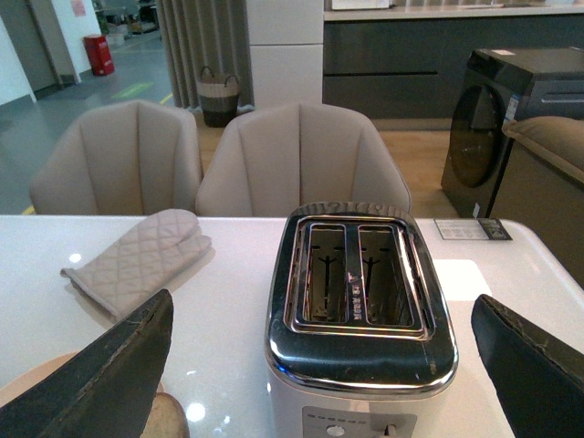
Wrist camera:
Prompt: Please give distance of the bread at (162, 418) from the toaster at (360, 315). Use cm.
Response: about 23.2cm

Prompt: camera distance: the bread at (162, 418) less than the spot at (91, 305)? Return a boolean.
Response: true

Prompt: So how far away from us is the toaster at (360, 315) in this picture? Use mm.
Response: about 301mm

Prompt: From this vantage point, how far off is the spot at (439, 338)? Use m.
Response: about 0.278m

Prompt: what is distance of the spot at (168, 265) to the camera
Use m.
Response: about 0.609m

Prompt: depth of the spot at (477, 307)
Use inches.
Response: about 3.9in

